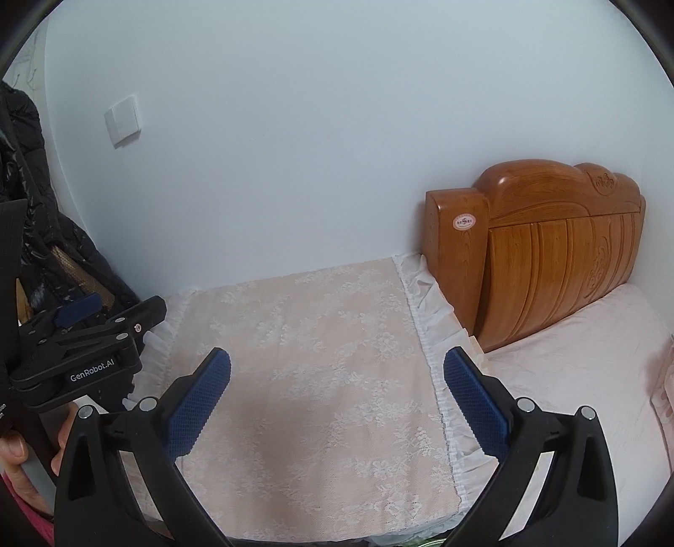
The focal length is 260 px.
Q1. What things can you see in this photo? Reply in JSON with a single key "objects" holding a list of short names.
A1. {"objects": ["carved wooden headboard", "bed with pale pink bedding", "beige floral cloth with ruffled edges", "white wall switch", "black puffy jacket", "black gripper with blue pads", "hand"]}

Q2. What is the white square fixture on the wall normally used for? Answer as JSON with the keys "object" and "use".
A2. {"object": "wall switch", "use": "turning a light on or off"}

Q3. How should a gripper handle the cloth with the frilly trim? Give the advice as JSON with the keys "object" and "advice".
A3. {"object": "cloth with frilly trim", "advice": "Pinch a fold of the fabric gently and lift it slowly, taking care not to snag or tear the ruffled edge."}

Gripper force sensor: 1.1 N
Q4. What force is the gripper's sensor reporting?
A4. The gripper's force sensor is reporting 1.1 N.

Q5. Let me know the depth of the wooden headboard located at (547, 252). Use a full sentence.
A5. Seen from the camera, the wooden headboard located at (547, 252) lies at a depth of 546 mm.

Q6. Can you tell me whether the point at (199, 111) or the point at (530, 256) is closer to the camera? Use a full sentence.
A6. Looking at the point at (199, 111) and the point at (530, 256), the camera sits closer to the point at (199, 111).

